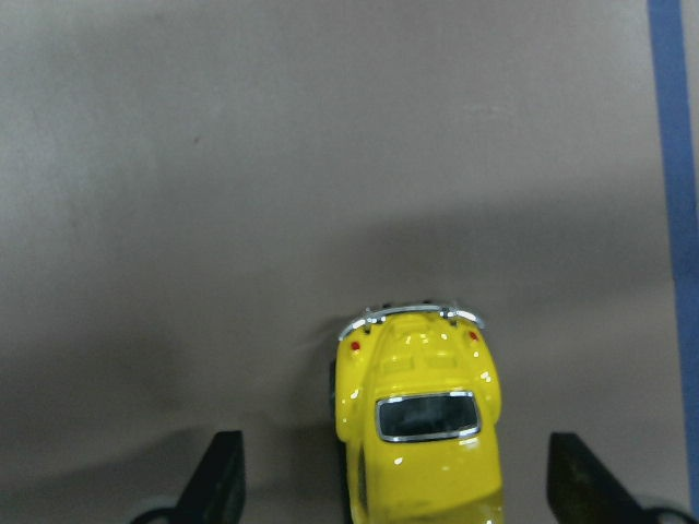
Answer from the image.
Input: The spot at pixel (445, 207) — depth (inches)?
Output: 6.2 inches
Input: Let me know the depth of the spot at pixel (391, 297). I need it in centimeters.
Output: 16.1 centimeters
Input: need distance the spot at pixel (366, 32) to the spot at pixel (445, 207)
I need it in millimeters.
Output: 57 millimeters
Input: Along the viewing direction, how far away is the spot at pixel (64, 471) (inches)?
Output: 6.4 inches
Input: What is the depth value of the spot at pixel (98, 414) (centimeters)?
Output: 16.0 centimeters
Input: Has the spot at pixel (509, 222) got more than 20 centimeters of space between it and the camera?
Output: nope
